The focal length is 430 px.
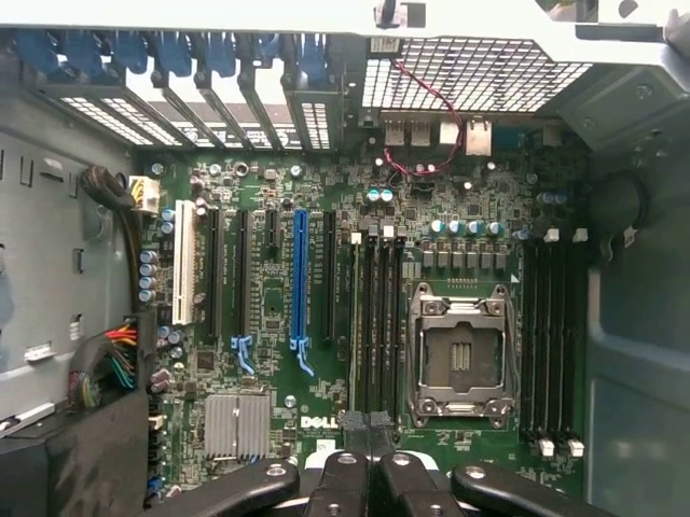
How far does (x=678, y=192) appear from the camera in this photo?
22.8 cm

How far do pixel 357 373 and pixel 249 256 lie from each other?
0.373 feet

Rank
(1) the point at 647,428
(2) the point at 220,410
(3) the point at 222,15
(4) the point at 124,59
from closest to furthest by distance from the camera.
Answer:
(3) the point at 222,15 → (4) the point at 124,59 → (1) the point at 647,428 → (2) the point at 220,410

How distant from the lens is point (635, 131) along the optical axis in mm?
223

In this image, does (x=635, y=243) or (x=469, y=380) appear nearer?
(x=635, y=243)

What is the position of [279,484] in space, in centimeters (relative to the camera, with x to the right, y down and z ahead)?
(-1.3, 4.3, 8.2)

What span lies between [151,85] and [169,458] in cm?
25.1

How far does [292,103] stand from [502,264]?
0.184m

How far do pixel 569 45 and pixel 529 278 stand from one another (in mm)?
172

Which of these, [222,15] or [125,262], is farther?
[125,262]

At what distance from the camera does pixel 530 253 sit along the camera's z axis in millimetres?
306

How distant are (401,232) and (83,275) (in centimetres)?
20.1

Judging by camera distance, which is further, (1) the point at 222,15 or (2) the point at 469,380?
(2) the point at 469,380

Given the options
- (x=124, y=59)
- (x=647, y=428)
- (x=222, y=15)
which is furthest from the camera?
(x=647, y=428)

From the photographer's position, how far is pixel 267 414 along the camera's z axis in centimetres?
30.1

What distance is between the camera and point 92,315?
0.262 meters

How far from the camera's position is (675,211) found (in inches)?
9.08

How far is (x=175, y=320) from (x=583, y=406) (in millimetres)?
297

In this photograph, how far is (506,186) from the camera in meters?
0.309

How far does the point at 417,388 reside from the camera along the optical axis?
30.2 cm

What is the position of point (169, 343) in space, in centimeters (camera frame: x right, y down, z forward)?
(-12.4, 5.7, 30.0)

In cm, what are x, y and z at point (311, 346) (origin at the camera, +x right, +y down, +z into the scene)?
(-2.4, 6.0, 30.7)

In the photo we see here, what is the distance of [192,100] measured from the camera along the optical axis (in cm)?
21.8
